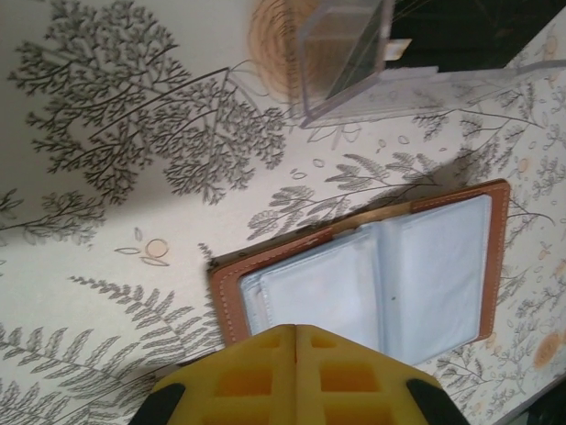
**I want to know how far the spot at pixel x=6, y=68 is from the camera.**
3.8 inches

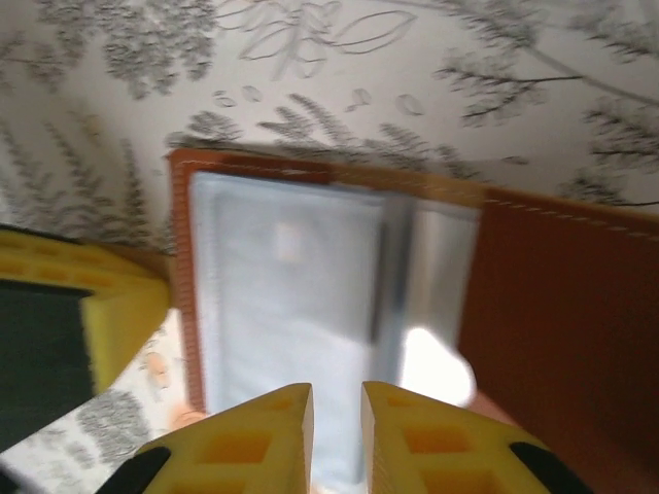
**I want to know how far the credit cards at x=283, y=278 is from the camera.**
4.3 inches

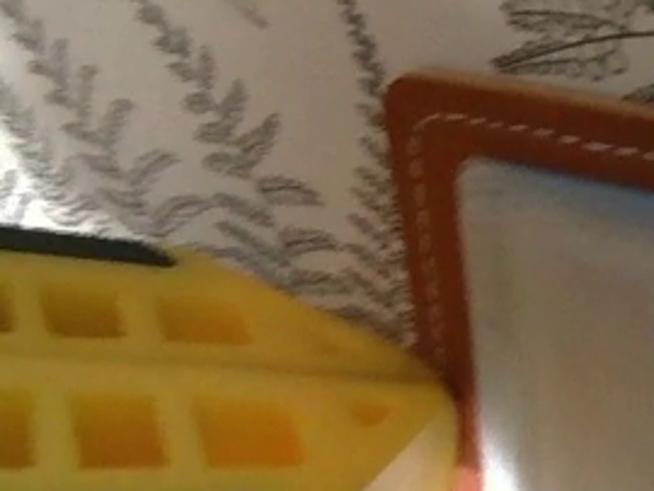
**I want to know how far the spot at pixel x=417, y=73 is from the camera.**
3.8 inches

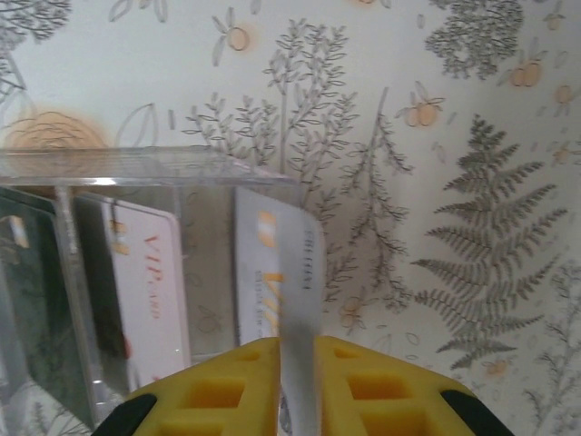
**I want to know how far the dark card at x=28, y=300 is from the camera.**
5.2 inches

